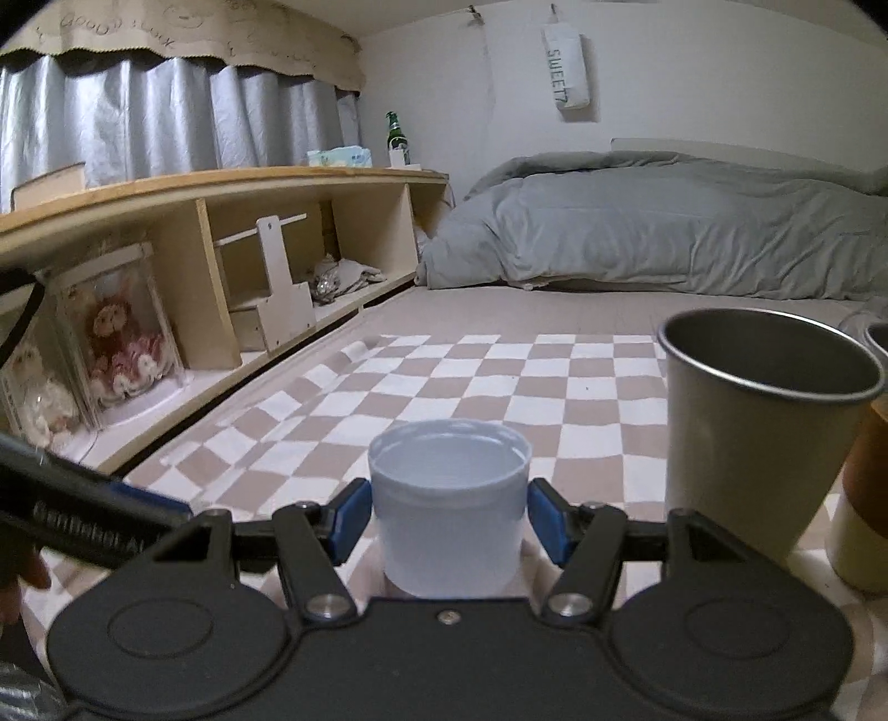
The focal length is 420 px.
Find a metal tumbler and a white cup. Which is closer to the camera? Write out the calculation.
Metal tumbler: pixel (763, 427), depth ~ 8.3 cm
White cup: pixel (448, 502), depth ~ 11.6 cm
Compare the depths: 8.3 < 11.6
Closer: metal tumbler
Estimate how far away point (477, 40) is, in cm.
105.1
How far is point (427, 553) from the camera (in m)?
0.123
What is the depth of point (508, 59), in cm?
106.0
